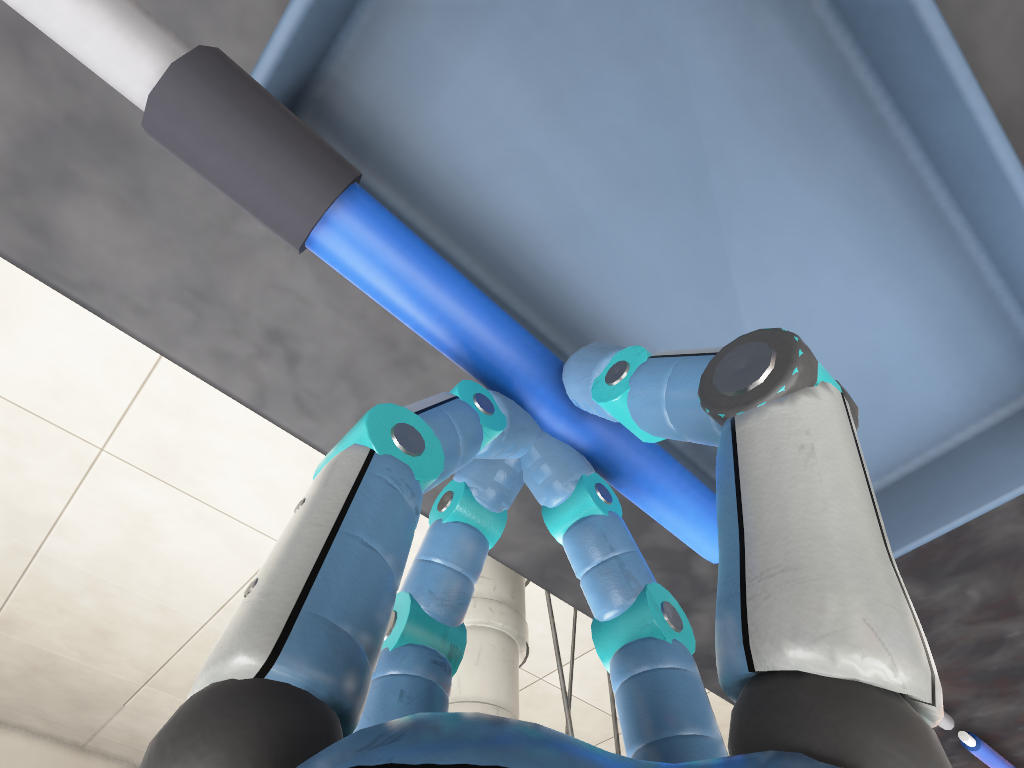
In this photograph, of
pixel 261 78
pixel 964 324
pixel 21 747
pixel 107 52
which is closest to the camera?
pixel 107 52

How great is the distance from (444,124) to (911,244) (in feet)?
0.71

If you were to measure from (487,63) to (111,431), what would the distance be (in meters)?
1.56

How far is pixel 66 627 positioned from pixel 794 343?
2505 millimetres

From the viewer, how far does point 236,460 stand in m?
1.38

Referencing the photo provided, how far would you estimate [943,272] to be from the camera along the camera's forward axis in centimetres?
24.0

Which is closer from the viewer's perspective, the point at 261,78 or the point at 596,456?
the point at 596,456

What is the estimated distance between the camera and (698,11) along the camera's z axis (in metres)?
0.19

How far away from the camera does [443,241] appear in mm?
232

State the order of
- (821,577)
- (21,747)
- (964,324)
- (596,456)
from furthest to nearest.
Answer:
1. (21,747)
2. (964,324)
3. (596,456)
4. (821,577)

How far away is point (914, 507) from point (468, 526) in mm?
299

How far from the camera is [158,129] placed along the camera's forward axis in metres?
0.08

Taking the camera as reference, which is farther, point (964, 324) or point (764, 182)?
point (964, 324)

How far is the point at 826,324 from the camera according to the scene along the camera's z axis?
0.834 feet

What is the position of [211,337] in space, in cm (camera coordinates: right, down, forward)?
(-16.0, -2.5, 26.8)

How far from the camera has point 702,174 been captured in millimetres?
218

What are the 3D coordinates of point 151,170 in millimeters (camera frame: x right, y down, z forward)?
(-161, -95, 225)

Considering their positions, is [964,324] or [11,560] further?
[11,560]

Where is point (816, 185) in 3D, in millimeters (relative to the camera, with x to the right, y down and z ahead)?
(132, -86, 220)

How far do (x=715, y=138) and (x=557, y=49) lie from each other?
0.243 ft

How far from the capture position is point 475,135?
21.0 centimetres

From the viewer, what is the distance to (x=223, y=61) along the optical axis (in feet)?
0.28

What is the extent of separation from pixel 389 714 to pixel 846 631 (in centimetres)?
7.4
